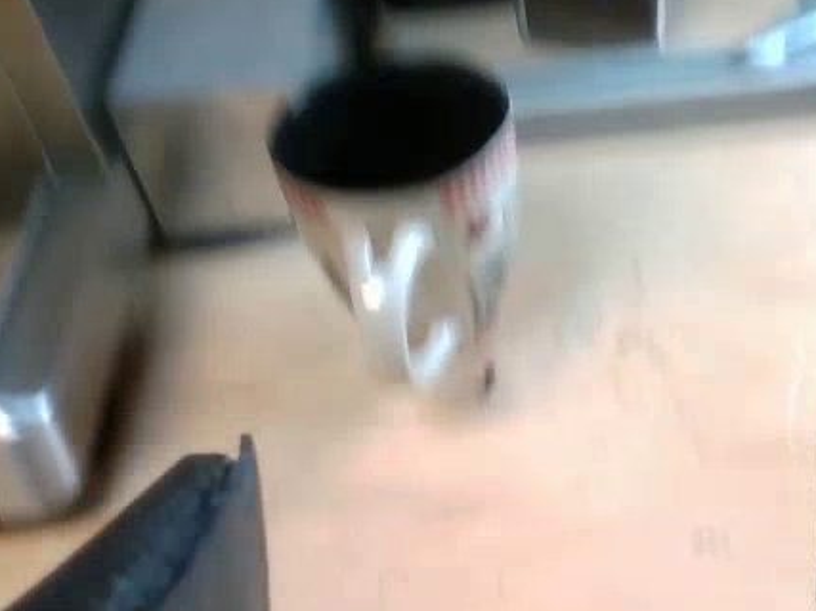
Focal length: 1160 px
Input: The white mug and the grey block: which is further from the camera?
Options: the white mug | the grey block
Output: the grey block
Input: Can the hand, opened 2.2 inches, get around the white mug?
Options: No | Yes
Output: No
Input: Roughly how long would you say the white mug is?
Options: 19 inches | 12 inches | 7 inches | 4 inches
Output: 4 inches
